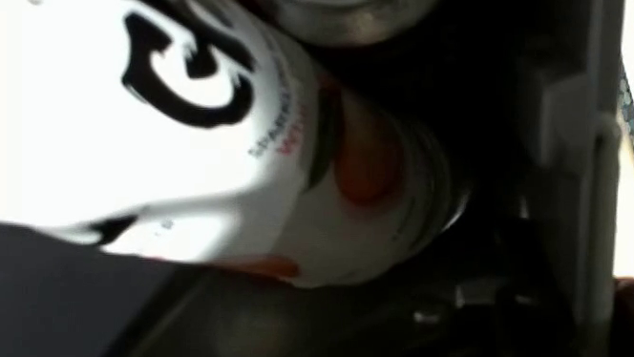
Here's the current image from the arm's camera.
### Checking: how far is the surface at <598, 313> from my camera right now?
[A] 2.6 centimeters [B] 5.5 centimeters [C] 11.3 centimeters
[C] 11.3 centimeters

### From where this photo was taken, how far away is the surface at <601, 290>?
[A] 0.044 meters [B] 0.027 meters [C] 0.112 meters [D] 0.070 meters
[C] 0.112 meters

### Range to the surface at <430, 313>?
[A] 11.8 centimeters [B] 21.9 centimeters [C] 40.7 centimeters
[A] 11.8 centimeters

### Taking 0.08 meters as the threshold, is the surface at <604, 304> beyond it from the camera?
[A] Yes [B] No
[A] Yes

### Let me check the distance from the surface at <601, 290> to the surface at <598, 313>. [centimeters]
0.4 centimeters

